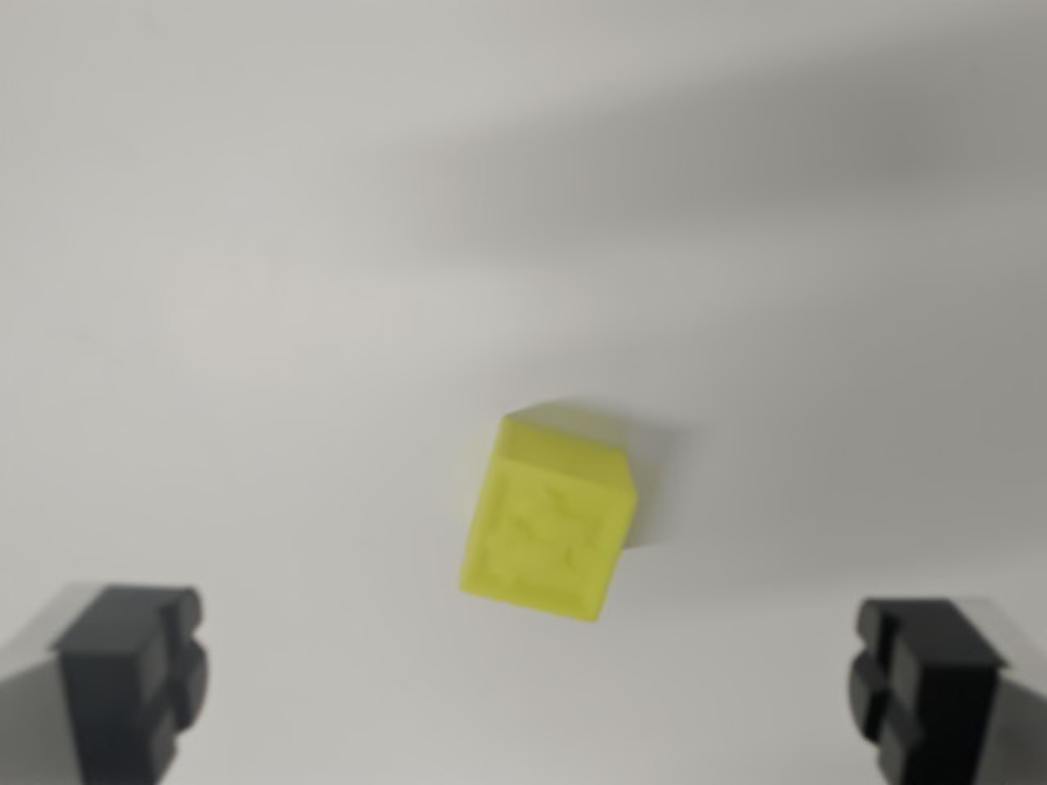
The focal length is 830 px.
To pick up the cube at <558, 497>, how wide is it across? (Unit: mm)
Approximately 55 mm.

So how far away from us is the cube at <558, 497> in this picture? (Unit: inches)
Approximately 11.8 in.

